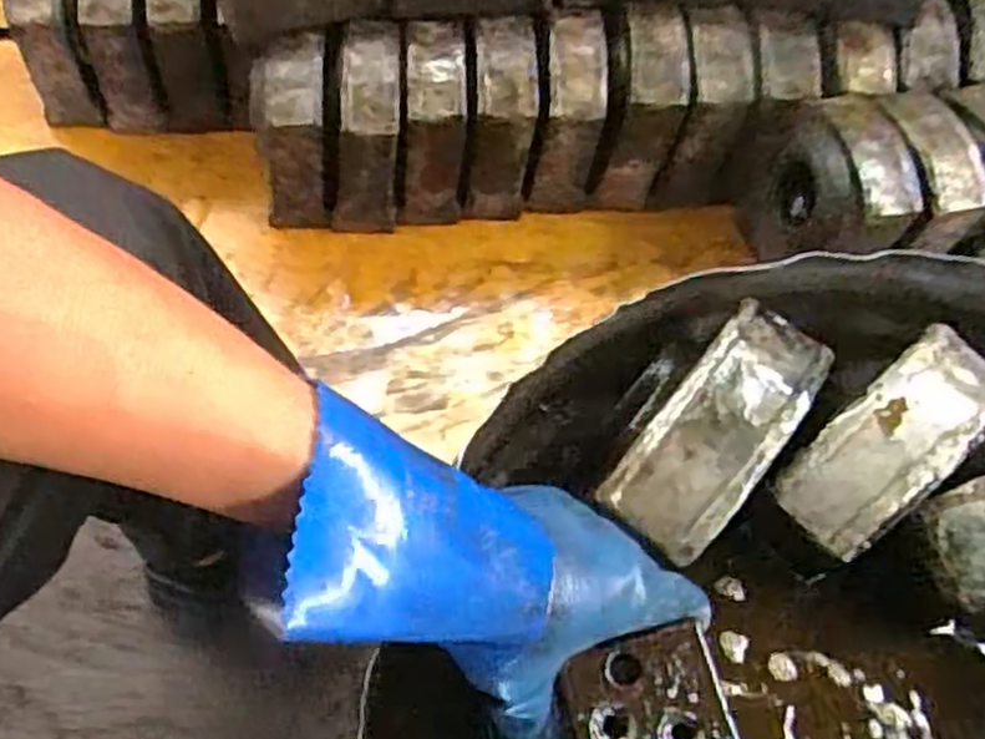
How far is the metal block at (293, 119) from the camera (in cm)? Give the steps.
Edges: (290, 38), (295, 229)
Actual size ≈ 21.6 cm
Apparent size = sqrt((295 - 290)^2 + (229 - 38)^2) = 191 px
Focal length ≈ 880 px
Depth = focal length * actual size / apparent size = 880 * 21.6 / 191 = 99.5 cm
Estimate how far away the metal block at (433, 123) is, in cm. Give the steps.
Edges: (437, 21), (430, 223)
Actual size ≈ 22.9 cm
Apparent size = sqrt((437 - 430)^2 + (223 - 21)^2) = 202 px
Depth = focal length * actual size / apparent size = 880 * 22.9 / 202 = 99.8 cm
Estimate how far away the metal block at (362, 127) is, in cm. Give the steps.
Edges: (371, 22), (363, 231)
Actual size ≈ 23.9 cm
Apparent size = sqrt((371 - 363)^2 + (231 - 22)^2) = 209 px
Depth = focal length * actual size / apparent size = 880 * 23.9 / 209 = 100.6 cm
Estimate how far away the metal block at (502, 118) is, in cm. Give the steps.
Edges: (508, 16), (498, 219)
Actual size ≈ 23.3 cm
Apparent size = sqrt((508 - 498)^2 + (219 - 16)^2) = 203 px
Depth = focal length * actual size / apparent size = 880 * 23.3 / 203 = 101.0 cm
